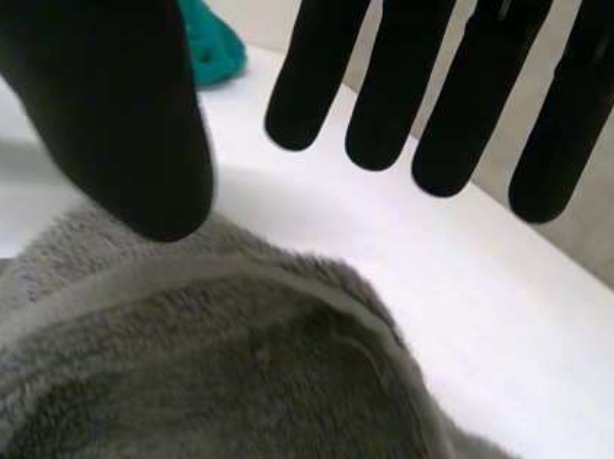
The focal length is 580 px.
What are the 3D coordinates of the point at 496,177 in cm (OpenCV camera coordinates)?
(24.5, -6.6, 72.5)

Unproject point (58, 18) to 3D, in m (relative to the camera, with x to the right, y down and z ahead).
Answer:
(-0.027, -0.023, 0.064)

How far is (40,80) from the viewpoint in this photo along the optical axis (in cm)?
7.0

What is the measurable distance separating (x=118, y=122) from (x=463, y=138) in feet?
0.304

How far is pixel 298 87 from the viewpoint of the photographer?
14.9 cm

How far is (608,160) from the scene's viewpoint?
0.618 metres

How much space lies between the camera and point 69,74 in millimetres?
69

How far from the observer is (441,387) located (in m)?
0.339

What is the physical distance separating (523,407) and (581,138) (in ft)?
0.900

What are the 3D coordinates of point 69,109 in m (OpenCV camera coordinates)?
(-0.029, -0.015, 0.073)

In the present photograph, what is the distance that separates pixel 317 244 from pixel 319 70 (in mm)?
289

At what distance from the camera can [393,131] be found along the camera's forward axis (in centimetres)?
15.2

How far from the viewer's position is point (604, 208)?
62.6 cm

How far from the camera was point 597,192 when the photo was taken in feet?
2.069

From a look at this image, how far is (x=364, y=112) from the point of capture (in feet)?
0.498
